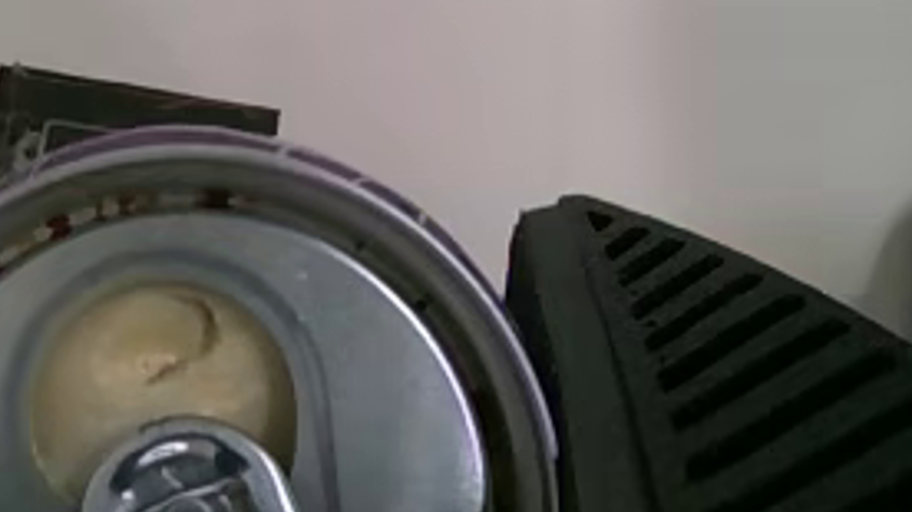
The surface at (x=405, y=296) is 6.4 inches above the table.
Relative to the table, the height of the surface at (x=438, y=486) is 6.5 inches.
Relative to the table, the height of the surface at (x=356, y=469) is 6.5 inches.
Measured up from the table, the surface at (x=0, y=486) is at 6.5 inches.
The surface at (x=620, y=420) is 6.8 inches above the table.
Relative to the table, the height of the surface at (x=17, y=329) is 6.5 inches.
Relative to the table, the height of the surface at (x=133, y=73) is 0.0 inches.
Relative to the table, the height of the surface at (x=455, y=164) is 0.0 inches.
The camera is 10.5 inches above the table.
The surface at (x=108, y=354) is 6.4 inches above the table.
